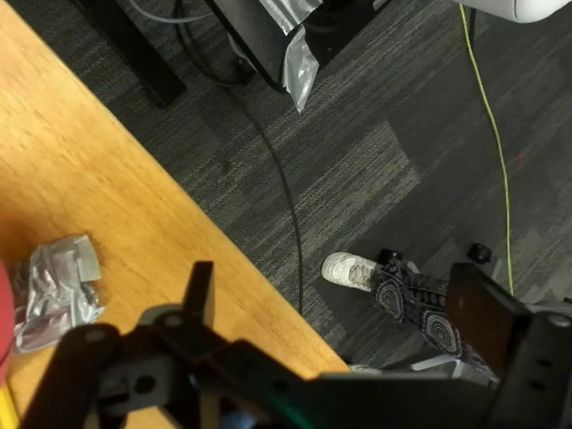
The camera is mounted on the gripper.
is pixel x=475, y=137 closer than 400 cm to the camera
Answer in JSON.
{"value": true}
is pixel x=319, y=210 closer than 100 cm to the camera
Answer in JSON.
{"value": false}
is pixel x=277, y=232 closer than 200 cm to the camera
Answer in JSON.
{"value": true}
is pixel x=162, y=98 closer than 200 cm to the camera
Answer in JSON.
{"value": true}
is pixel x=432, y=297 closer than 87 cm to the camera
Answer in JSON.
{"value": false}
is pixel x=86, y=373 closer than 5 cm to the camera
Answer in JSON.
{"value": false}
